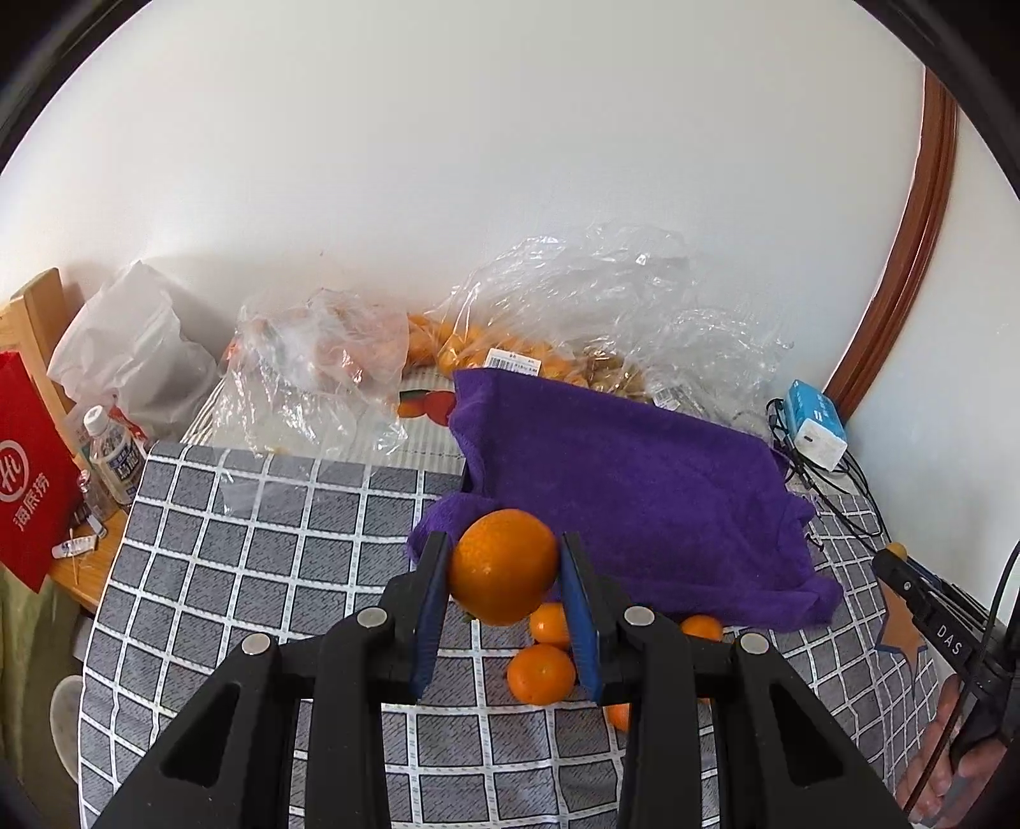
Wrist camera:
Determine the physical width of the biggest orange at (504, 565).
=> 2.9 centimeters
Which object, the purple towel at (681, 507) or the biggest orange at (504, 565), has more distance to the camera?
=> The purple towel
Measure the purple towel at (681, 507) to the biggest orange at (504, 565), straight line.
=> 28.8 centimeters
